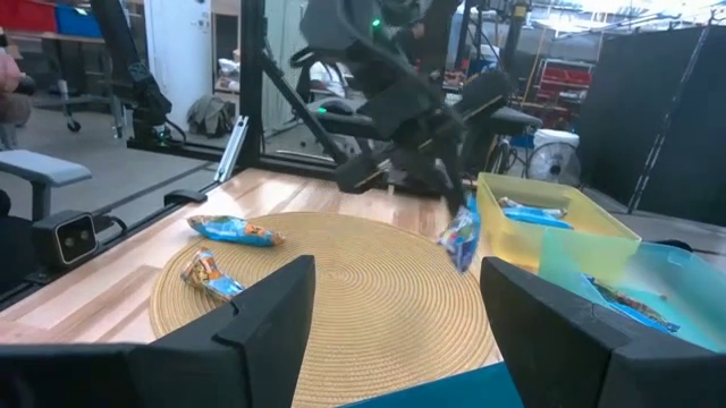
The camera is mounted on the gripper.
From the viewpoint of this photo, pixel [344, 371] is 31 cm away.
Pixel [293, 279] has a depth from the camera of 9 cm.
In the comparison between pixel [256, 195] and pixel [254, 261], the closer to the camera is pixel [254, 261].
The camera sees pixel [677, 37] at a depth of 267 cm.
Pixel [498, 238] sits 53 cm from the camera.
Pixel [660, 133] is at a depth of 280 cm.
